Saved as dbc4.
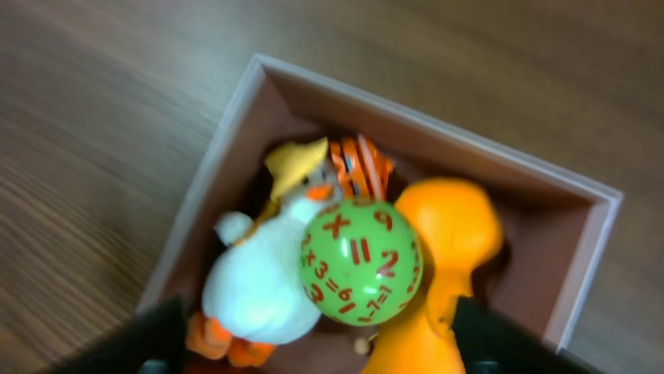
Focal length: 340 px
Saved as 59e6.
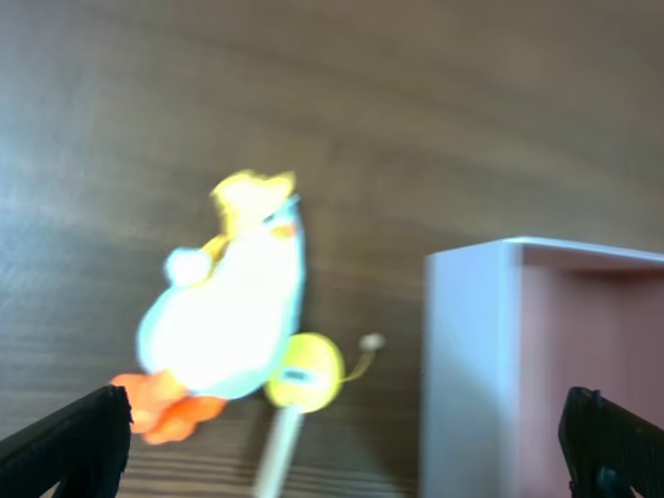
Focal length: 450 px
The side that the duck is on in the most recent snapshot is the left.
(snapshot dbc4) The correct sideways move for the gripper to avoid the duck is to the left.
